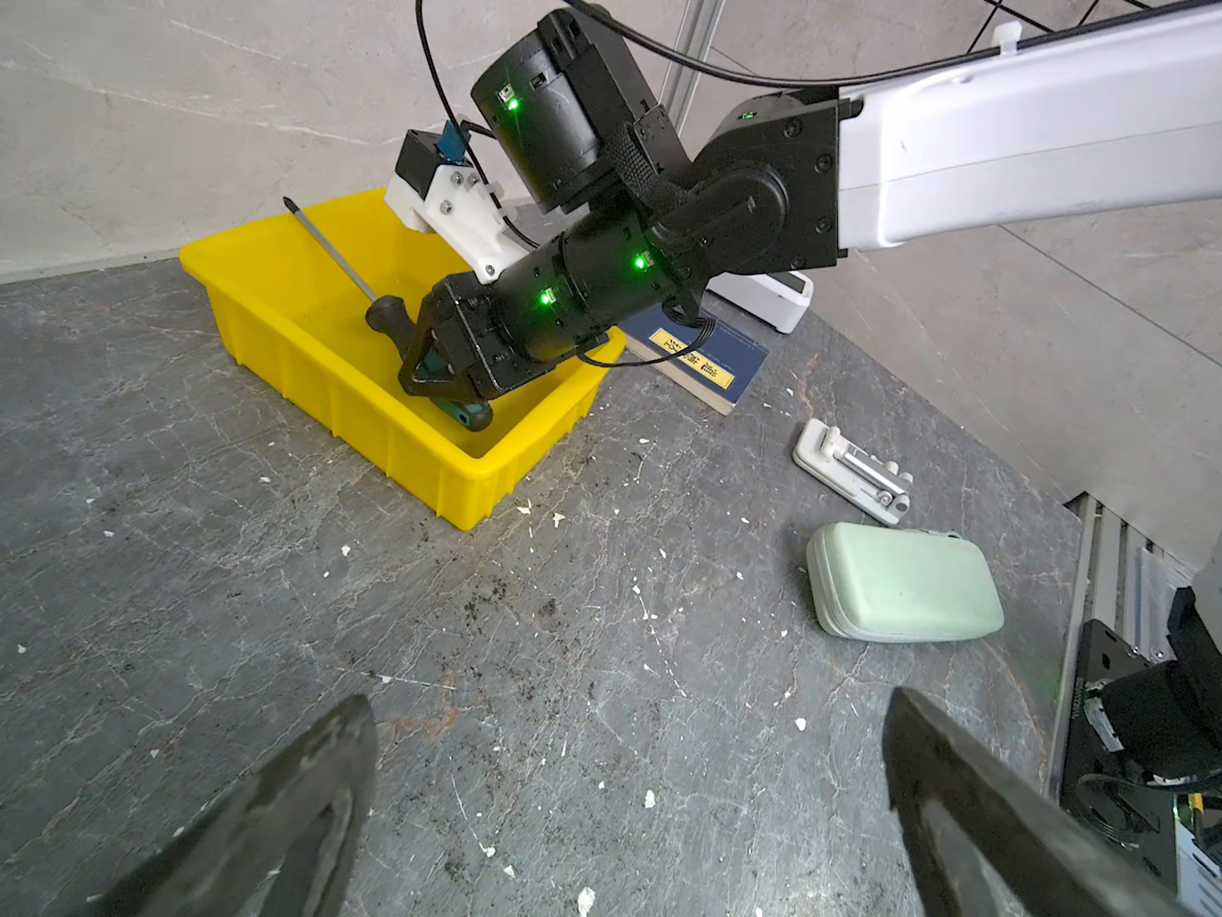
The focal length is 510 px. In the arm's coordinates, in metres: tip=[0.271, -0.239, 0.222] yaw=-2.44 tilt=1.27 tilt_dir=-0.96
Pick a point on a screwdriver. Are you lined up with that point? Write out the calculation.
Screwdriver: pixel (335, 257)
Where the gripper would land if lowered vertically: (506, 894)
Gap right in the image ≈ -0.192 m
Gap up in the image ≈ 0.346 m
Image right, in the arm's axes = (cos(yaw), sin(yaw)) = (cos(-2.44), sin(-2.44)) = (-0.764, -0.645)
Image up, in the arm's axes = (-sin(yaw), cos(yaw)) = (0.645, -0.764)
Move = gap right * image right + gap up * image up = -0.192 * (-0.764, -0.645) + 0.346 * (0.645, -0.764) = (0.370, -0.141) m
New position = tip + move = (0.271, -0.239) + (0.370, -0.141) = (0.641, -0.380) m
Distance to move = sqrt(0.370^2 + (-0.141)^2) = 0.396 m
Lined up (within 0.02 m)? 0.396 >= 0.02, so no
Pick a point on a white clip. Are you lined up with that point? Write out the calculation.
White clip: pixel (851, 472)
Where the gripper would land if lowered vertically: (506, 894)
Gap right in the image ≈ 0.277 m
Gap up in the image ≈ 0.291 m
Image right, in the arm's axes = (cos(yaw), sin(yaw)) = (cos(-2.44), sin(-2.44)) = (-0.764, -0.645)
Image up, in the arm's axes = (-sin(yaw), cos(yaw)) = (0.645, -0.764)
Move = gap right * image right + gap up * image up = 0.277 * (-0.764, -0.645) + 0.291 * (0.645, -0.764) = (-0.024, -0.401) m
New position = tip + move = (0.271, -0.239) + (-0.024, -0.401) = (0.247, -0.640) m
Distance to move = sqrt((-0.024)^2 + (-0.401)^2) = 0.402 m
Lined up (within 0.02 m)? 0.402 >= 0.02, so no
